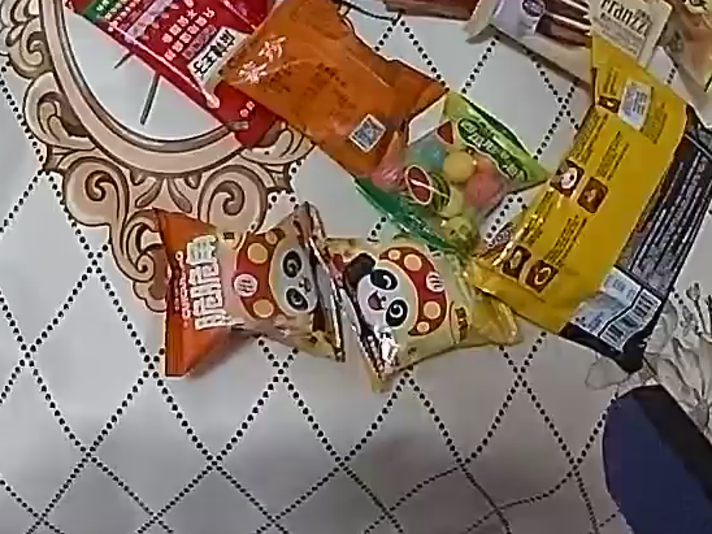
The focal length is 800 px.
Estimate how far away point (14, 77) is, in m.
0.397
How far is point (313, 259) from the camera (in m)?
0.381
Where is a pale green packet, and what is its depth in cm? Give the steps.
Position in the image: (459, 164)
Edge pixels: (404, 132), (488, 212)
Size in pixels = √((488 - 404)² + (212 - 132)²) = 116 px
Physical size ≈ 5.9 cm
Depth = focal length · physical size / size in pixels = 800 · 5.9 / 116 = 40.7 cm
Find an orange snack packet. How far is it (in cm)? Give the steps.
Position in the image: (307, 70)
Edge pixels: (260, 26), (392, 135)
Size in pixels = √((392 - 260)² + (135 - 26)²) = 171 px
Physical size ≈ 8.7 cm
Depth = focal length · physical size / size in pixels = 800 · 8.7 / 171 = 40.7 cm
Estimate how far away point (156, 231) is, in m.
0.383
